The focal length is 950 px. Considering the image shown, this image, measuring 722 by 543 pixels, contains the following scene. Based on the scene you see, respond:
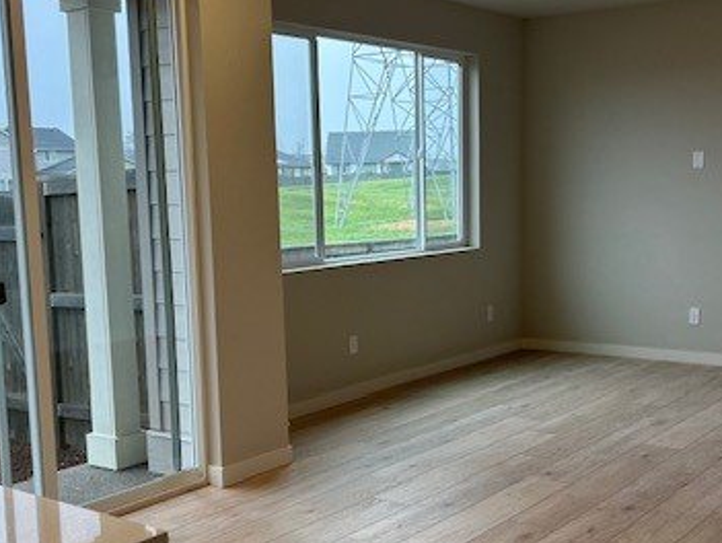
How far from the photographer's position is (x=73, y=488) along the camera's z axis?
376 cm

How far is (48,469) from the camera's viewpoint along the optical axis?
11.7 ft

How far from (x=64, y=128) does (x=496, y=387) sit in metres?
3.48

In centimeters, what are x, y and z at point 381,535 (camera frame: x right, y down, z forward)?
(8, 102, 360)

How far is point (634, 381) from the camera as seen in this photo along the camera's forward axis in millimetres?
6304

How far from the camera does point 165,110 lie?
13.4 feet

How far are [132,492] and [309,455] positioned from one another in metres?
1.05

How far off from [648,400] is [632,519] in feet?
7.10

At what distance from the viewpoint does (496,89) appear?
7.26m

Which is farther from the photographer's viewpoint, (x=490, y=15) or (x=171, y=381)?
(x=490, y=15)

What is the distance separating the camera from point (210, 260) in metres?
4.13

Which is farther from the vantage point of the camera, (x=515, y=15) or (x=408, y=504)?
(x=515, y=15)

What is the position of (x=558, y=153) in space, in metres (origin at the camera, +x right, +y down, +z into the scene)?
(1.54, -0.92, 7.42)

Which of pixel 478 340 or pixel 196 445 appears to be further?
pixel 478 340

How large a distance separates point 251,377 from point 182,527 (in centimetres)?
85

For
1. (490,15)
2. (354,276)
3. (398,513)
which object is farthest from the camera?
(490,15)

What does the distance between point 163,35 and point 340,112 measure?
2.02m

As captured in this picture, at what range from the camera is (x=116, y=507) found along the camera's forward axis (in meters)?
3.86

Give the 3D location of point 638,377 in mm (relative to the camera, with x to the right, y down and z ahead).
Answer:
(1904, 728, 6436)

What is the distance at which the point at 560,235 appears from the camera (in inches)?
295

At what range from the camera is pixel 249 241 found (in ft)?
14.1

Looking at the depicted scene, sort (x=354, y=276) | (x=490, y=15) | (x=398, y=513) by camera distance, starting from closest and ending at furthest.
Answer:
1. (x=398, y=513)
2. (x=354, y=276)
3. (x=490, y=15)

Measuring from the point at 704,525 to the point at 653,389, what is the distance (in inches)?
97.7
